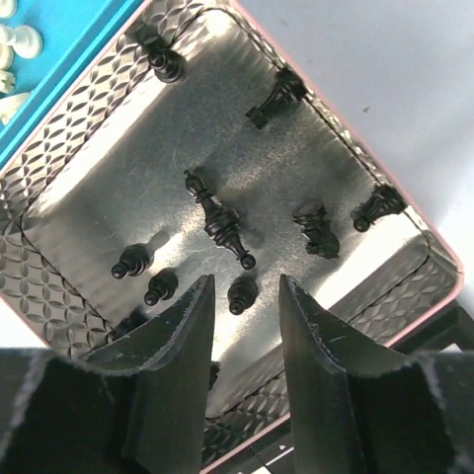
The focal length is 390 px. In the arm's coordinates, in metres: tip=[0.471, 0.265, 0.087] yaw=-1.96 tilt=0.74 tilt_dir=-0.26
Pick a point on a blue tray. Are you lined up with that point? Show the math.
Blue tray: at (72, 48)
Going straight down, the gripper lands at: (261, 252)
Gap right in the image ≈ -0.066 m
Gap up in the image ≈ 0.090 m
Image right, in the arm's axes = (cos(yaw), sin(yaw)) = (cos(-1.96), sin(-1.96)) = (-0.379, -0.925)
Image up, in the arm's axes = (-sin(yaw), cos(yaw)) = (0.925, -0.379)
Move = gap right * image right + gap up * image up = -0.066 * (-0.379, -0.925) + 0.090 * (0.925, -0.379) = (0.108, 0.027) m
Goal = tip + move = (0.471, 0.265) + (0.108, 0.027) = (0.579, 0.292) m
Distance to move = sqrt(0.108^2 + 0.027^2) = 0.111 m
Lined up (within 0.02 m)? 0.111 >= 0.02, so no
